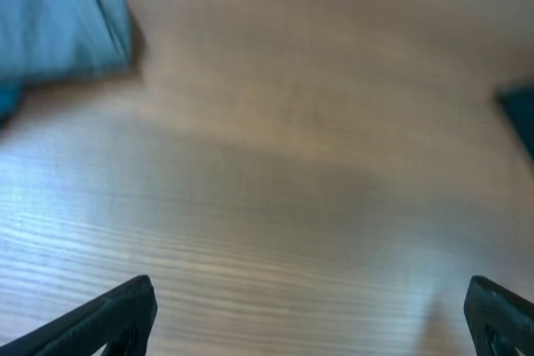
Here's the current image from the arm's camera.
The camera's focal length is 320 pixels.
(1) To center the grey cloth at column 62, row 38 on the gripper's axis, what sideways and vertical motion is required in m? Digits only. Count right and up as positive.
Solution: -0.234, 0.060
(2) With 0.44 meters more along my pointing direction, would I still be short of the grey cloth at column 62, row 38?
Solution: No
